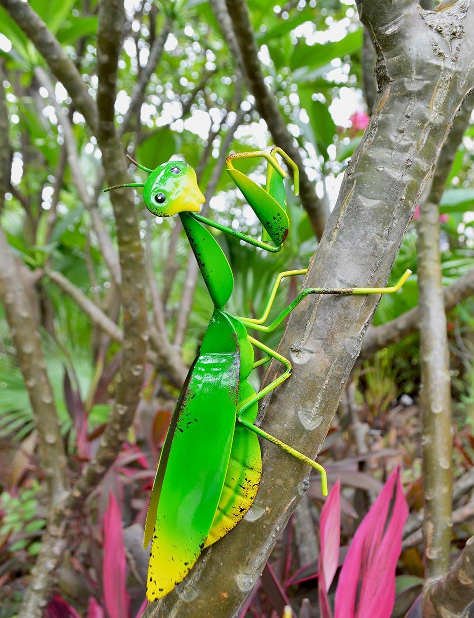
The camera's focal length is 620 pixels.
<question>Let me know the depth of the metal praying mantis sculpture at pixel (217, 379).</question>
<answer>approximately 19.6 inches</answer>
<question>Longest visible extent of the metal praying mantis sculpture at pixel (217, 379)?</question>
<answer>approximately 14.2 inches</answer>
